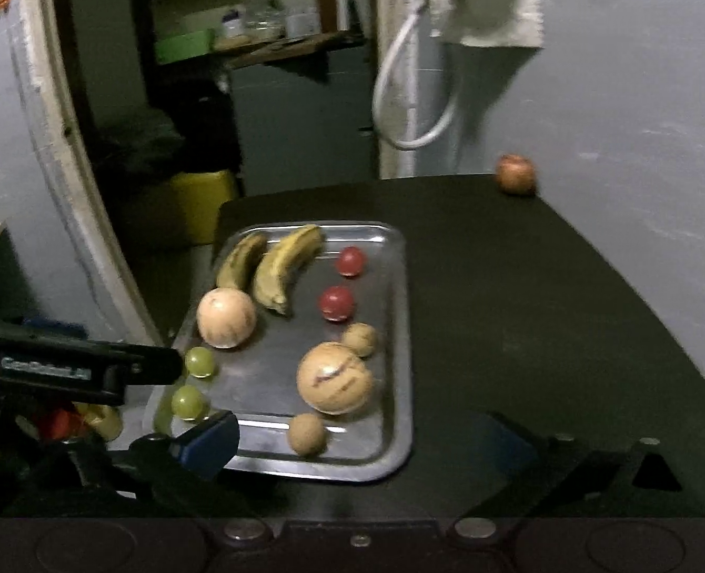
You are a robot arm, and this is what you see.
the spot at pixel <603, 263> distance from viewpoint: 0.42 m
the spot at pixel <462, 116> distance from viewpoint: 0.75 m
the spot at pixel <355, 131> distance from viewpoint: 1.18 m
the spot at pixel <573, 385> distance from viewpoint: 0.29 m
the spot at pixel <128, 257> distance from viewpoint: 1.01 m
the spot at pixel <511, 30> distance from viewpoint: 0.46 m
